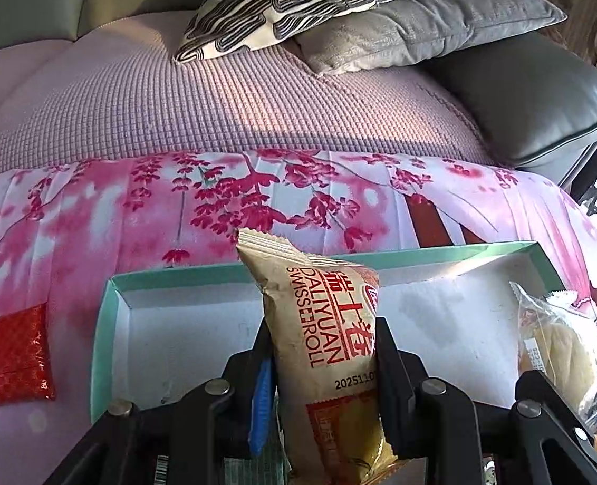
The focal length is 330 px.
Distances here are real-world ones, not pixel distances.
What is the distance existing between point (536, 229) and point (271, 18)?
36.4 centimetres

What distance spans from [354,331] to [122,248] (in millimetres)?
157

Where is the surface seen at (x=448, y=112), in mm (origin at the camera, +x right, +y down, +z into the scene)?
(196, -175, 373)

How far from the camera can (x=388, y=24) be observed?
32.4 centimetres

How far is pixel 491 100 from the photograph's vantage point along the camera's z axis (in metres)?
0.361

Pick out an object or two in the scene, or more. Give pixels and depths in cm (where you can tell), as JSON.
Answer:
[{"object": "green-rimmed box", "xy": [112, 319], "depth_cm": 13.6}, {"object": "pink floral cloth", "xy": [154, 208], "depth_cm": 20.4}, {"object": "clear-wrapped bun", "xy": [560, 346]}, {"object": "tan swiss roll packet", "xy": [330, 367], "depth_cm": 9.0}]

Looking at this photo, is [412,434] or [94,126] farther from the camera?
[94,126]

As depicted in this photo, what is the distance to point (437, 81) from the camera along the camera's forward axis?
412mm

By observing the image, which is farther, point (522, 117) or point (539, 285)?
point (522, 117)

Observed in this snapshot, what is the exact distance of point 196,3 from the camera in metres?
0.563

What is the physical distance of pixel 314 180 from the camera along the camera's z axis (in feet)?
0.790

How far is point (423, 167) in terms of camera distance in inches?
11.07

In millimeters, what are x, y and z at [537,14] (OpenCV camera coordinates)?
(339, -337, 283)

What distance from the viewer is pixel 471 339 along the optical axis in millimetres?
178

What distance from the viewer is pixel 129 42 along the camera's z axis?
0.365 m

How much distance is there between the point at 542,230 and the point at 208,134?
1.119ft

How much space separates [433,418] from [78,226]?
227mm

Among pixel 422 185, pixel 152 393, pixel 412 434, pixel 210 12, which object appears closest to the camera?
pixel 412 434
